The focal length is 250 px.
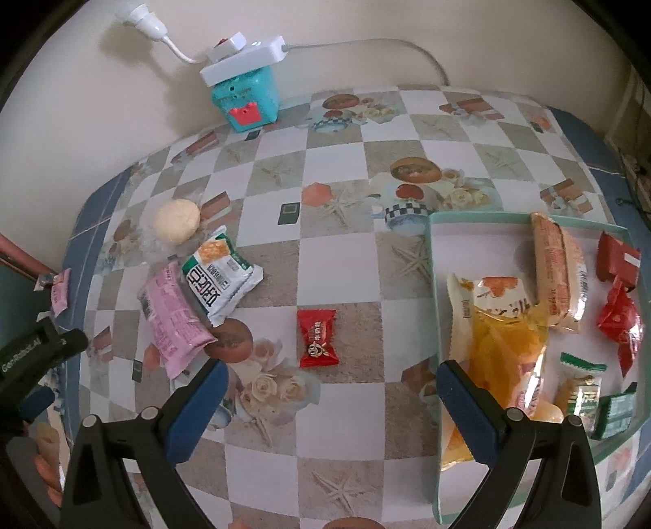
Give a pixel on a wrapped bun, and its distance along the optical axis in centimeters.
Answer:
(178, 222), 21.6 centimeters

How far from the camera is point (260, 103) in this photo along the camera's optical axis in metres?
0.252

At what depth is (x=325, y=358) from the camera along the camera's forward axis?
167mm

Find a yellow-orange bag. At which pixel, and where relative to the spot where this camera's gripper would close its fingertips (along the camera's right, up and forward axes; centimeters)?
(505,346), offset (9.1, 0.6, -2.4)

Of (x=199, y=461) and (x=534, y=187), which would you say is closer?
(x=199, y=461)

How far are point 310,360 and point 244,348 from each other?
60 mm

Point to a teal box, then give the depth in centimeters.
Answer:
[245, 99], 24.0 centimeters

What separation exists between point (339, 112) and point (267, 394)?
33.4cm

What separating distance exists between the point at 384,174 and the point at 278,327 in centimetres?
17.2

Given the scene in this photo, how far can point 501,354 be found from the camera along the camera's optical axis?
105 millimetres

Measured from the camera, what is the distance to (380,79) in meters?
0.275

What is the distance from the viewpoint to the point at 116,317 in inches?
9.17

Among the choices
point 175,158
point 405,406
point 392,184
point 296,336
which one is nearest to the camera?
point 405,406

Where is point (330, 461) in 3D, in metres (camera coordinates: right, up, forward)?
(0.001, -0.127, 0.150)

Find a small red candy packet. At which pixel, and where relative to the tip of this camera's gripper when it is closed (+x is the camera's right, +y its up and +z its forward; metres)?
[316, 337], offset (-0.010, 0.002, 0.039)

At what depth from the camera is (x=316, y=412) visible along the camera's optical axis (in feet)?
0.542

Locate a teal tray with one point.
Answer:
(433, 252)

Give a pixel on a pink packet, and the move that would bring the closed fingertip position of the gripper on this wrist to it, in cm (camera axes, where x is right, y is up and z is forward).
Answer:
[173,321], offset (-12.8, 0.8, 4.4)

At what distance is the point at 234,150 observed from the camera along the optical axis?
0.932ft

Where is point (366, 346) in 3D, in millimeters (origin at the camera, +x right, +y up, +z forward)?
(26, -43, 175)

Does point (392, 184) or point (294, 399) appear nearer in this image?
point (294, 399)

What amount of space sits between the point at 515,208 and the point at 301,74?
0.338 m

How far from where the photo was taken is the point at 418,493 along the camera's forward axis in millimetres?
129
